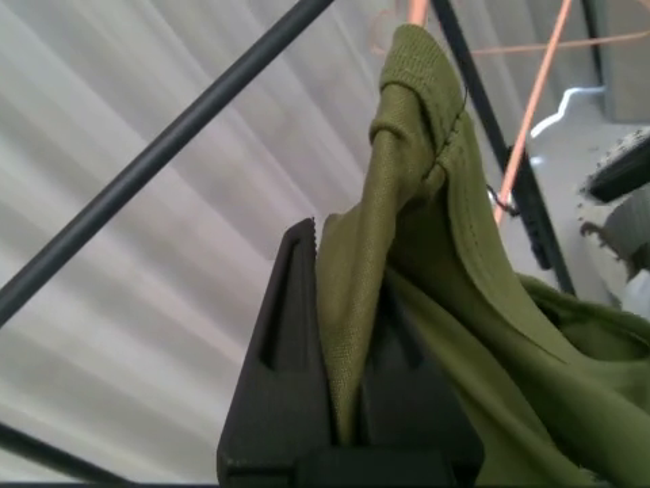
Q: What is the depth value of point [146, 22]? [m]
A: Looks like 0.905m.
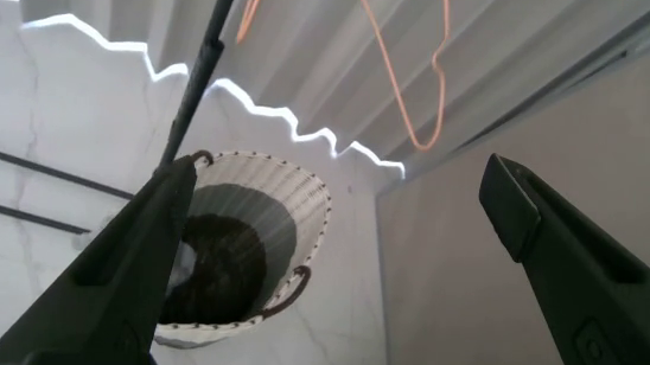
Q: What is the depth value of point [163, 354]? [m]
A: Looks like 0.993m.
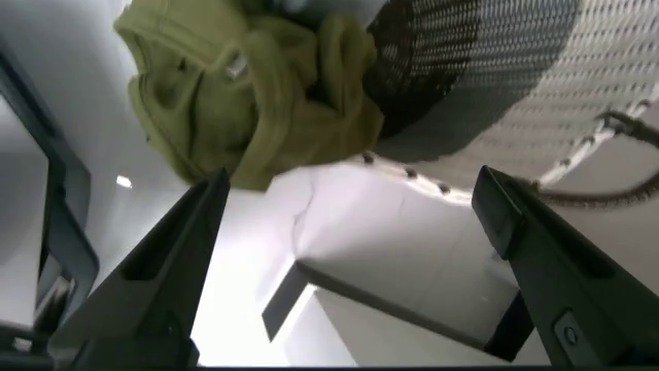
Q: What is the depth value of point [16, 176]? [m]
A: Looks like 0.350m.
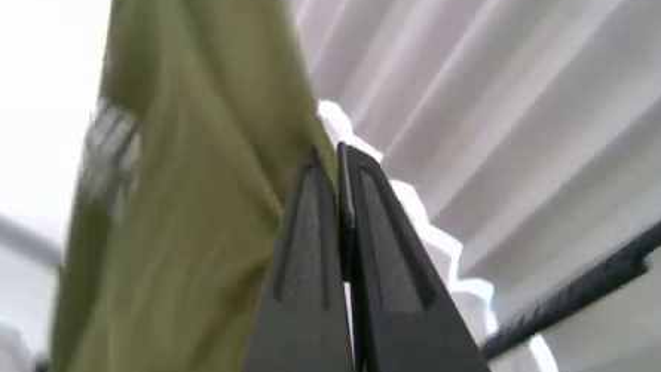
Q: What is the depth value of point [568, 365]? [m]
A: Looks like 1.362m.
